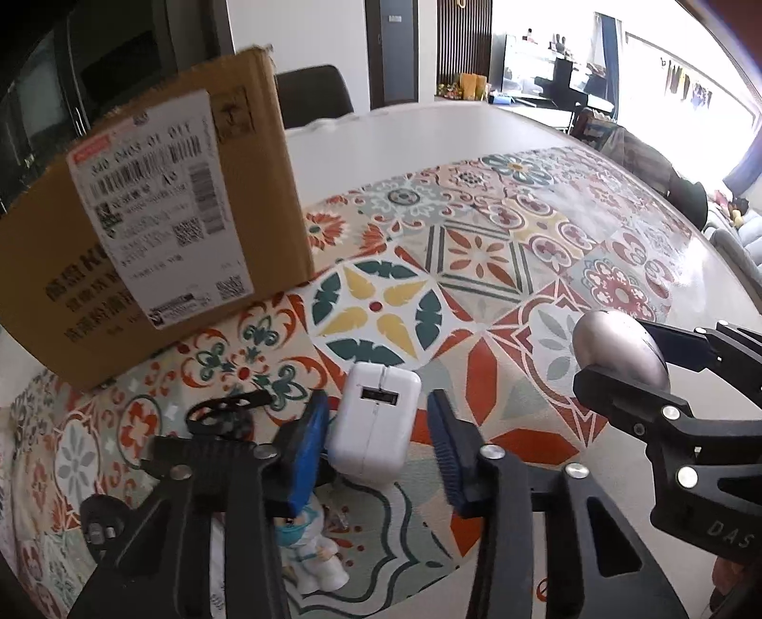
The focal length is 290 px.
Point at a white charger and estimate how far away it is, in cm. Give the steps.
Location: (371, 428)
Endpoints: (336, 415), (411, 432)
Span in the image = √((411 - 336)² + (432 - 415)²) = 77 px
Physical span ≈ 2.8 cm
Distance = focal length × physical span / span in the image = 290 × 2.8 / 77 = 10.5 cm
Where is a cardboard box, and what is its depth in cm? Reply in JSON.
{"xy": [167, 211], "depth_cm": 10.7}
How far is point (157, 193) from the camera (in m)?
0.097
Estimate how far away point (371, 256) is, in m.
0.213
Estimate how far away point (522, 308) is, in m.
0.181
